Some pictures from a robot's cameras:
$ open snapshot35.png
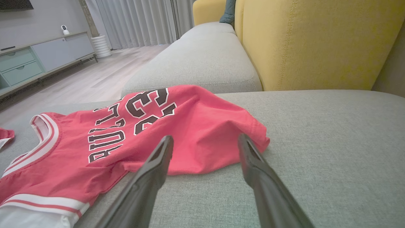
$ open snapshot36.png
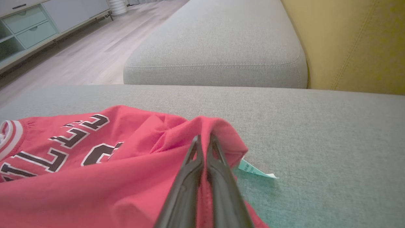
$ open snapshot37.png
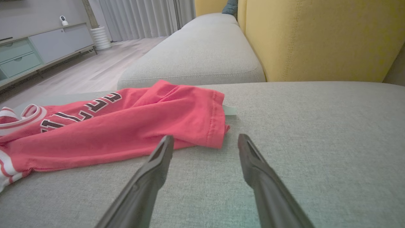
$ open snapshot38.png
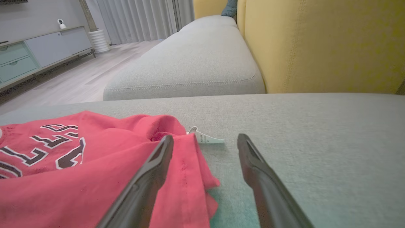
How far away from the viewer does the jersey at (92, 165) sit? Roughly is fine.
12 centimeters
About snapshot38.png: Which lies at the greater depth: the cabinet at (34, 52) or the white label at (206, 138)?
the cabinet
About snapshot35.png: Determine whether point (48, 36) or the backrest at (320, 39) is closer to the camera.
the backrest at (320, 39)
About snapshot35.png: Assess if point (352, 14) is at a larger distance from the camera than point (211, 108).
yes
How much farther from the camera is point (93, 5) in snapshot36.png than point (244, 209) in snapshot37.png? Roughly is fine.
216 centimeters
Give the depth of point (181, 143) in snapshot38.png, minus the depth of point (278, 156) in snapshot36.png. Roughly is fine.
-3 centimeters
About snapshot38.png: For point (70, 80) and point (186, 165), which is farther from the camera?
point (70, 80)
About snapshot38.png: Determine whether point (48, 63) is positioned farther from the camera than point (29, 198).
yes
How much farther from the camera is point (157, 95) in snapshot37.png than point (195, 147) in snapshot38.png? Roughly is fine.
8 centimeters
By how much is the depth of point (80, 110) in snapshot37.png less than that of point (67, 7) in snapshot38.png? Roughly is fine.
235 centimeters
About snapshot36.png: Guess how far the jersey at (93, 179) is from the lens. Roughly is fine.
12 centimeters
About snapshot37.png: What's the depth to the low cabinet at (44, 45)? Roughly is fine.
193 centimeters
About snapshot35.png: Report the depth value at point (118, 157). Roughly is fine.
20 centimeters
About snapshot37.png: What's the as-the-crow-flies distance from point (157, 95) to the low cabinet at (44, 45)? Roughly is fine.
267 centimeters
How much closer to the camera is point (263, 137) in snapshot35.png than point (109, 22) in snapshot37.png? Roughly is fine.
331 centimeters
